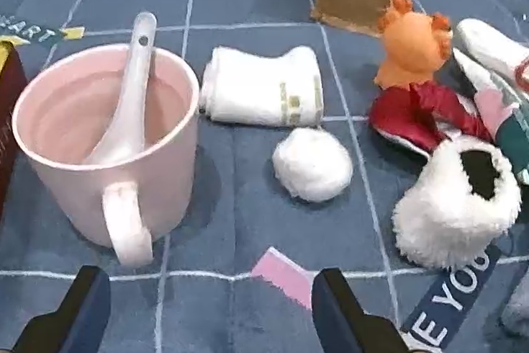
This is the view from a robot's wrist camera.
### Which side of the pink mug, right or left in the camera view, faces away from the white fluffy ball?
Left.

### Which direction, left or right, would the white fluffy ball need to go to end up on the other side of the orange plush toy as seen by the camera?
Right.

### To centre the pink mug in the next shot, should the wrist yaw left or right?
Left.

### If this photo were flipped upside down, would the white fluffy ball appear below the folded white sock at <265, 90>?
No.

